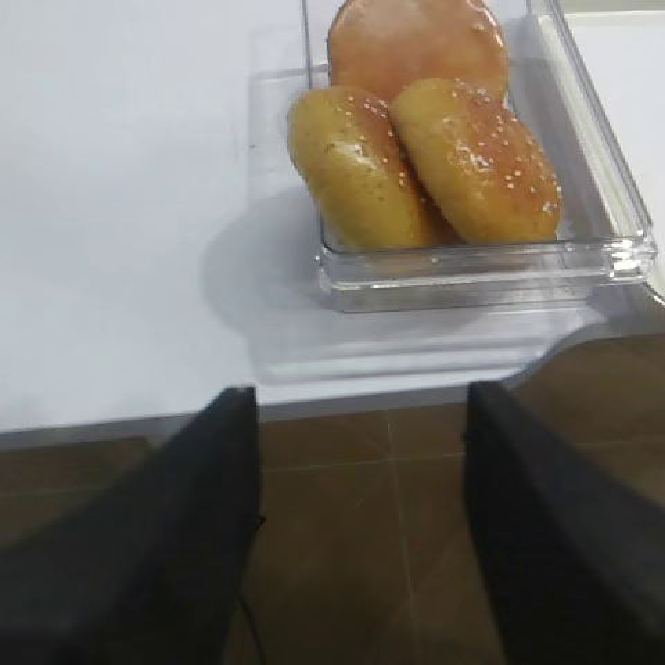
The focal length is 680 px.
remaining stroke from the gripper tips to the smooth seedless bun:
10.5 inches
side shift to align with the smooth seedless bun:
right 1.3 inches
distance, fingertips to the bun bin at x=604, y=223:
8.7 inches
